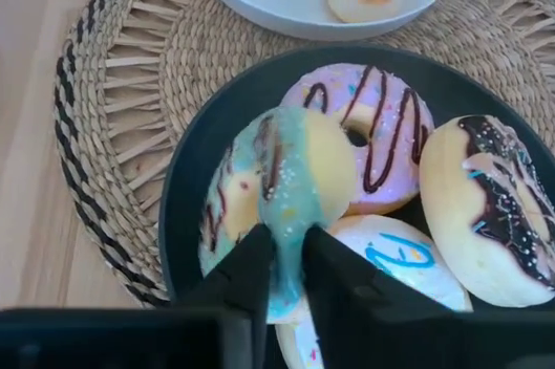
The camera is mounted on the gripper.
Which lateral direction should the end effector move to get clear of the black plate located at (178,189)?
Right.
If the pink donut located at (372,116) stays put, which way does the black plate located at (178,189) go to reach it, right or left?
Right.
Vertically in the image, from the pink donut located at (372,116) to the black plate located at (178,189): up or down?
Down.
